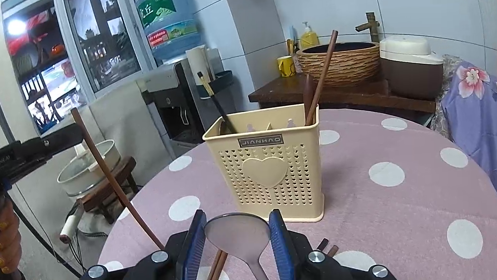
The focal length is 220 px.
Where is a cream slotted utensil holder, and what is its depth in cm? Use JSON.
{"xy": [269, 164], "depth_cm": 26.2}
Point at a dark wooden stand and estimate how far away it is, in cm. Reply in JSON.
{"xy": [94, 201], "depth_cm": 55.1}
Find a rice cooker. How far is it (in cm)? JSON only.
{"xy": [413, 71], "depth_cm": 44.7}
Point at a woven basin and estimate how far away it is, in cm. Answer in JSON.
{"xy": [354, 64], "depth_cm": 64.8}
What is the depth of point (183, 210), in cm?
41.3
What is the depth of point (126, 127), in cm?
106.1
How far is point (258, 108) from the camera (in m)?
1.083
